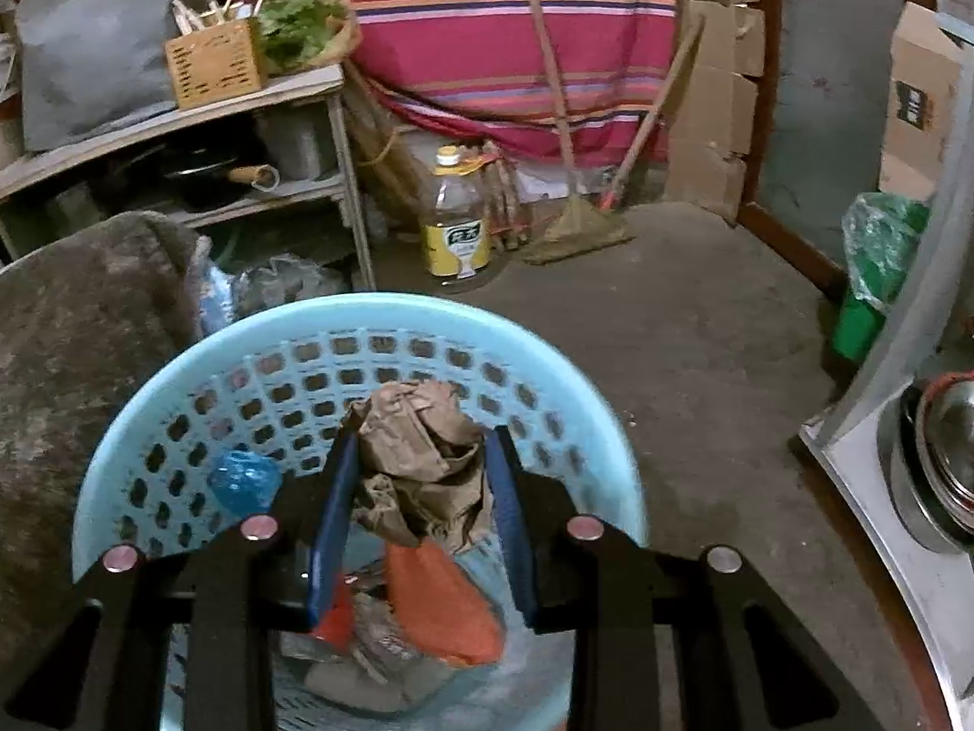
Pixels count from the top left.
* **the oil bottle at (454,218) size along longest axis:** 34 centimetres
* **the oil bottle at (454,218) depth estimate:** 105 centimetres
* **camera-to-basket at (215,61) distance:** 64 centimetres
